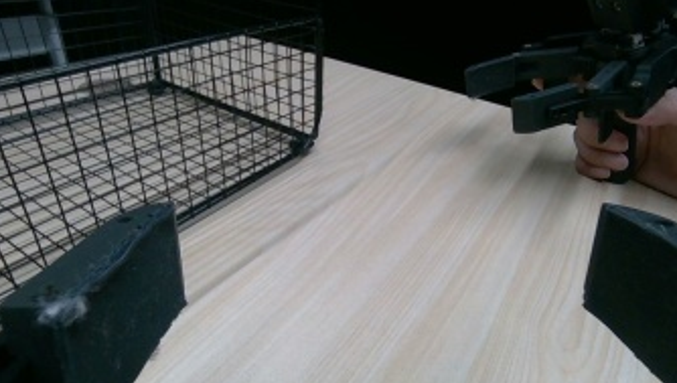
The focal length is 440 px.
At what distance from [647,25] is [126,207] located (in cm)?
35.4

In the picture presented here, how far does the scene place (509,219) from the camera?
0.960ft

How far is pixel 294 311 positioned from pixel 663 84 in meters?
0.267

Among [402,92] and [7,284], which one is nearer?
[7,284]

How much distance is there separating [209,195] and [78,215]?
0.250 feet

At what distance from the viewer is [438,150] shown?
37.1 cm

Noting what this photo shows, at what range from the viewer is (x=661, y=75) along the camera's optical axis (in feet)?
0.884

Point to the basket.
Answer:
[108, 138]

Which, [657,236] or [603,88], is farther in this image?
[603,88]

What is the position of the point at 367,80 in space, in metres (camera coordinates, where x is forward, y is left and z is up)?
(0.514, -0.035, 0.130)

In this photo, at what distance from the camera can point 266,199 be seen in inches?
11.52

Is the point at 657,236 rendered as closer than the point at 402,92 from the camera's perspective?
Yes

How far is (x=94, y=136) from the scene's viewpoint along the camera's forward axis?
1.144 ft

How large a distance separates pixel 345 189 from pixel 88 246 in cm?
24.3

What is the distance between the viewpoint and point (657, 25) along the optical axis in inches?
11.16

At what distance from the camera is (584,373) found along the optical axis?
0.634 feet

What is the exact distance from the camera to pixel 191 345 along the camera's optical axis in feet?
0.633

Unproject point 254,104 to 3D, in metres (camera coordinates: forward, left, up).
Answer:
(0.433, 0.082, 0.086)
